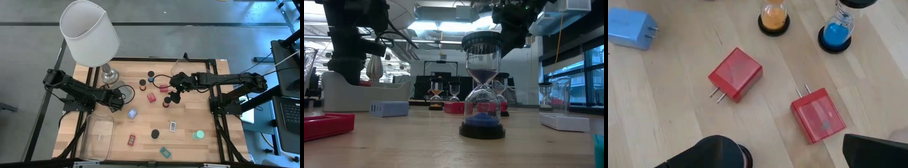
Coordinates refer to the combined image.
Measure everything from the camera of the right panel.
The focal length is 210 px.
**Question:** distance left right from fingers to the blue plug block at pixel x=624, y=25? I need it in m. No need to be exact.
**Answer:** The lateral offset of the blue plug block at pixel x=624, y=25 from the gripper fingertips is 0.20m to the left.

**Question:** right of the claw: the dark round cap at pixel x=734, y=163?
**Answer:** No.

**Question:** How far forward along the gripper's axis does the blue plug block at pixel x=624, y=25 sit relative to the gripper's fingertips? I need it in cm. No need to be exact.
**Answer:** The fingertips would draw even with the blue plug block at pixel x=624, y=25 after a forward move of 21cm.

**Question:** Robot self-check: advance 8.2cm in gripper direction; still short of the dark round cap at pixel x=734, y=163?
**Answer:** No.

